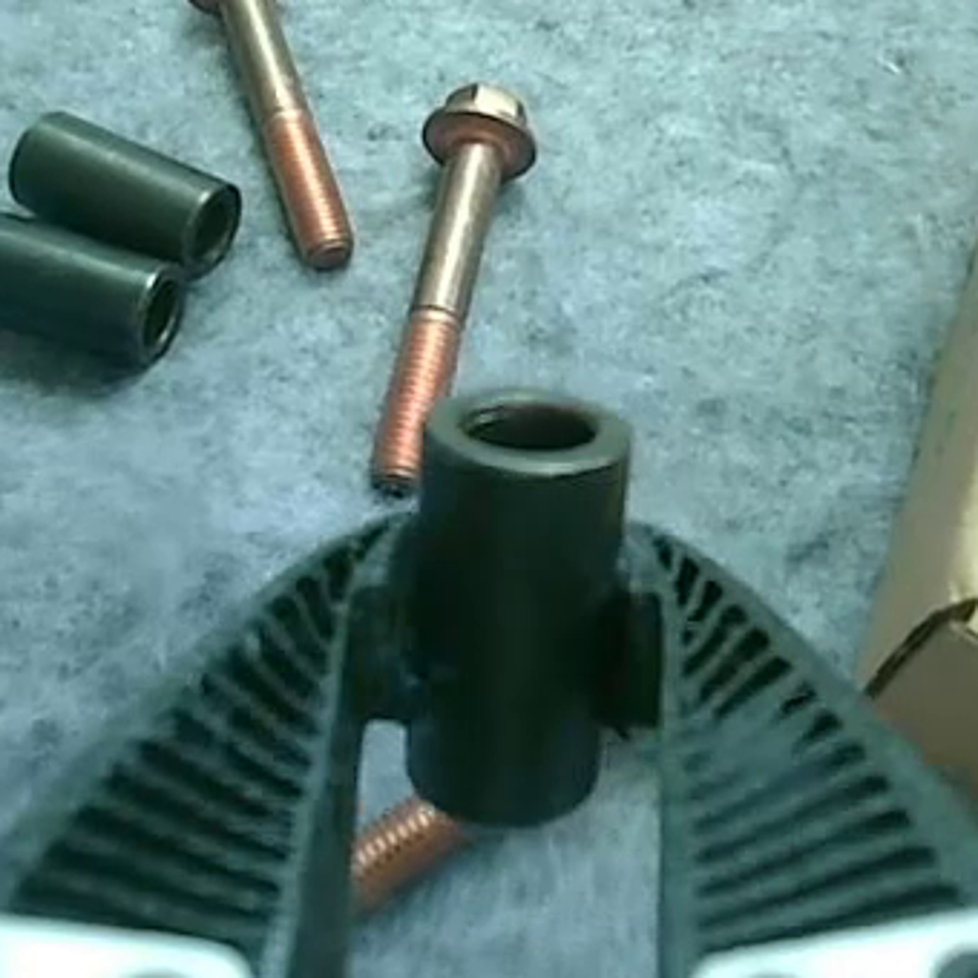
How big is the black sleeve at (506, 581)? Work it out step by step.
Real size ≈ 3.9 cm
Edges: (483, 822), (525, 396)
Size in the image = √((525 − 483)² + (822 − 396)²) = 428 px
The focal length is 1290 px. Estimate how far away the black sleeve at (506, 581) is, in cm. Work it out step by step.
Distance from the camera = focal length × real size / size in the image = 1290 × 3.9 / 428 = 11.8 cm
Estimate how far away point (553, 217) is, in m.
0.235
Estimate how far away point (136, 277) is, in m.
0.202
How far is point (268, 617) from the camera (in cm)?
10.7
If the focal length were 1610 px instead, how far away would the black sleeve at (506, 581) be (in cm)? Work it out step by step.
Distance from the camera = focal length × real size / size in the image = 1610 × 3.9 / 428 = 14.7 cm
